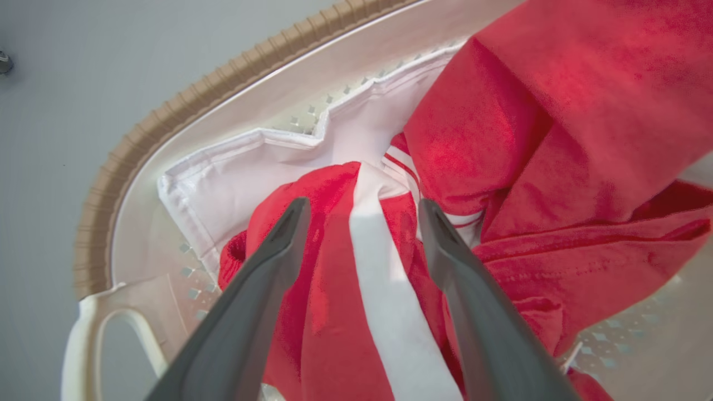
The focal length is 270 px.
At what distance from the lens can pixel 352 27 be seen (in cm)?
13.0

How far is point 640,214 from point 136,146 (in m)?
0.235

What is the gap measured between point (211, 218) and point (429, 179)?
0.130 meters

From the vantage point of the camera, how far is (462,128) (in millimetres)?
151

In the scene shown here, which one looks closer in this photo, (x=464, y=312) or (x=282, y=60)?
(x=464, y=312)

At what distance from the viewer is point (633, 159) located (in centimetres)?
10.2

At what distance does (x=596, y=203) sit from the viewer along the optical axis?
0.117 meters

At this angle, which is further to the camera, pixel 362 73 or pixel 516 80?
pixel 362 73

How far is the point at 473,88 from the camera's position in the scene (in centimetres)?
14.0

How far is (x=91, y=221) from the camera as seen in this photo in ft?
0.330

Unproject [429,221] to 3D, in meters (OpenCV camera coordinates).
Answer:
(0.025, 0.010, 0.093)

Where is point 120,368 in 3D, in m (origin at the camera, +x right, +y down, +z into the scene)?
(-0.222, 0.166, 0.241)

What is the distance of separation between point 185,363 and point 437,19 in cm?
17.9

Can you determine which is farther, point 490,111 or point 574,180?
point 490,111

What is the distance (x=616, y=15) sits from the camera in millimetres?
96

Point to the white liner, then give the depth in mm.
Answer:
(250,172), 160 mm

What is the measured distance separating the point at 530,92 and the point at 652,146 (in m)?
0.050

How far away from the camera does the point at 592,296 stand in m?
0.136
